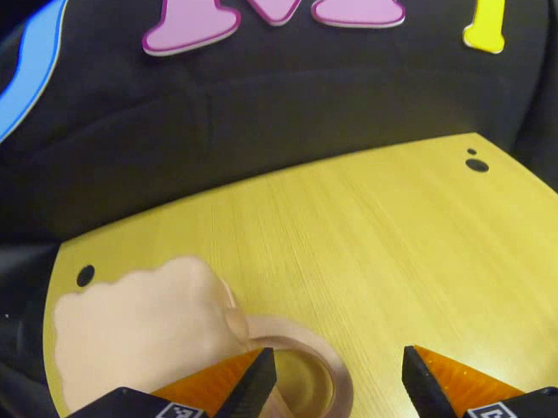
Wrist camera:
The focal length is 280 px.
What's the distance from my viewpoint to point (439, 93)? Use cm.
about 44.1 cm
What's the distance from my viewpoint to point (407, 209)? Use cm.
about 42.8 cm
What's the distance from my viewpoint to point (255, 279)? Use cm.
about 37.7 cm
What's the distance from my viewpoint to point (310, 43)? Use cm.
about 30.9 cm
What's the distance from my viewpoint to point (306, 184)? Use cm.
about 50.5 cm
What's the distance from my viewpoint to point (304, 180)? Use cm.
about 51.1 cm
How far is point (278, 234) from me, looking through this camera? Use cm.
about 42.9 cm
